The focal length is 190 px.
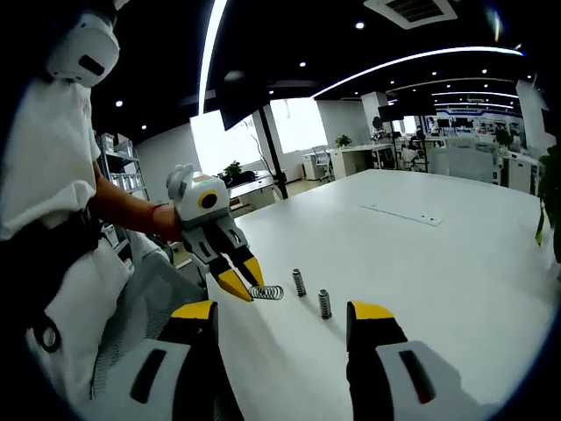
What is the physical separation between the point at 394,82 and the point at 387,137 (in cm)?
234.3

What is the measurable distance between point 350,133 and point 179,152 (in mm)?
5267

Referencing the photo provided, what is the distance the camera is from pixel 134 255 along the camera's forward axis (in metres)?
0.754

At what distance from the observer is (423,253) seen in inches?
12.23

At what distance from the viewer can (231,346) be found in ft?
0.800

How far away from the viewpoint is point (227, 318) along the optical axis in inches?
12.02

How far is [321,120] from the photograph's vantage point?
5.111 m

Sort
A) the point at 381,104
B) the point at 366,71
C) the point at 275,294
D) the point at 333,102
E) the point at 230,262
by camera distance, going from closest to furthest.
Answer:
the point at 275,294 → the point at 230,262 → the point at 366,71 → the point at 381,104 → the point at 333,102

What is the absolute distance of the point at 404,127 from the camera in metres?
4.752

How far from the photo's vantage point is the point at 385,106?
8.870ft

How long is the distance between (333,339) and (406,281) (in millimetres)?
168

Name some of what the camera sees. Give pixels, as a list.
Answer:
- person (53, 175)

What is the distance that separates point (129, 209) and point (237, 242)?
23.1 cm

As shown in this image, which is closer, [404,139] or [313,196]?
[313,196]

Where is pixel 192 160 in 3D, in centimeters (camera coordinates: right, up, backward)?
(-225.8, 144.6, -407.2)

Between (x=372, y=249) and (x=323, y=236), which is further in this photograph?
(x=323, y=236)

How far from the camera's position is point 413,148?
10.792ft

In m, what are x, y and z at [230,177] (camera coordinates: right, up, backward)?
(-0.683, 0.522, -2.285)
